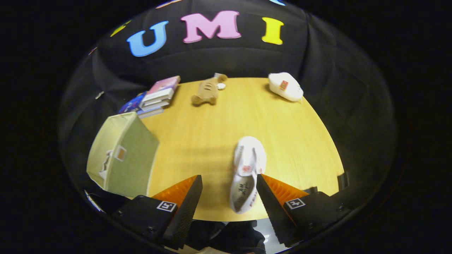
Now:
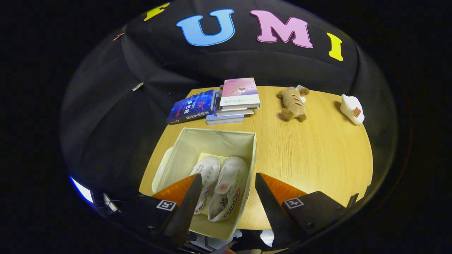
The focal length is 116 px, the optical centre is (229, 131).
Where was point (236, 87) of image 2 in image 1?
[160, 85]
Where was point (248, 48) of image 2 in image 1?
[178, 51]
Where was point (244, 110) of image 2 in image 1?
[160, 102]
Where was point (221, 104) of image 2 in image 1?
[143, 100]
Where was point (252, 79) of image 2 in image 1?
[177, 76]
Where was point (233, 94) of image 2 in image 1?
[155, 91]
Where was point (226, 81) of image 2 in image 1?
[157, 82]
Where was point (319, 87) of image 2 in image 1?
[254, 74]
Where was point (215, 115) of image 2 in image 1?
[142, 110]
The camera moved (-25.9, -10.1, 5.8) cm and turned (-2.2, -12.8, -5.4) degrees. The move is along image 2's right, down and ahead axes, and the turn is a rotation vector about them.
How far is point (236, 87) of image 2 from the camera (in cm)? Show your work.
In image 1: (160, 85)
Lens distortion: too large to triangulate
Depth ≈ 50.5 cm
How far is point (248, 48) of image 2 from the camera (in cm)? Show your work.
In image 1: (178, 51)
Lens distortion: too large to triangulate
Depth ≈ 47.4 cm
